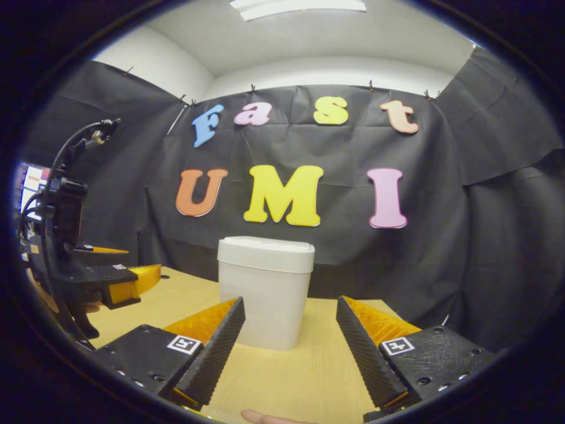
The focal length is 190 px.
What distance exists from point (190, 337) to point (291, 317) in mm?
319

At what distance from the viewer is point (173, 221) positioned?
3.131ft

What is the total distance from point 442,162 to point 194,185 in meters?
1.318

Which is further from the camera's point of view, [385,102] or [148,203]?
[148,203]

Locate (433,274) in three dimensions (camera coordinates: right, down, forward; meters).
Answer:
(0.665, 0.313, 0.591)

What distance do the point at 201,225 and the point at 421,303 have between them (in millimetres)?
1161

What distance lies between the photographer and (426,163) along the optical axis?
669 millimetres

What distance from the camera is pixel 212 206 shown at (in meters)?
0.917

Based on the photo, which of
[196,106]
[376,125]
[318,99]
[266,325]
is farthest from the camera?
[196,106]

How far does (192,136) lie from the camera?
42.33 inches

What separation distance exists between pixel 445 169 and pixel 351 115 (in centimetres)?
59.6

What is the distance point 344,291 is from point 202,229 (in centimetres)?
75.9

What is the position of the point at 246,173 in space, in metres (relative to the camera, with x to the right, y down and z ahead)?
(-0.183, -0.219, 0.915)

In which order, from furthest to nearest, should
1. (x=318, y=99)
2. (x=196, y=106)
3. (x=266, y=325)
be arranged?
1. (x=196, y=106)
2. (x=318, y=99)
3. (x=266, y=325)

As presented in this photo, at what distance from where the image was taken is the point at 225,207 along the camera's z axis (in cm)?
89.9

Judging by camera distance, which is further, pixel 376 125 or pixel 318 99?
pixel 318 99

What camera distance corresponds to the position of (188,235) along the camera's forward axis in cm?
91.6

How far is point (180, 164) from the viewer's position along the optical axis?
1040 mm

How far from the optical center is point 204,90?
133.5 centimetres

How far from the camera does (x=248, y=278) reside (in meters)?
0.345

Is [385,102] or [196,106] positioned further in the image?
[196,106]

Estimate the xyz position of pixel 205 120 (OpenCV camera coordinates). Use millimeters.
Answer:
(-541, -719, 1086)

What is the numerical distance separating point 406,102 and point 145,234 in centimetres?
184.8
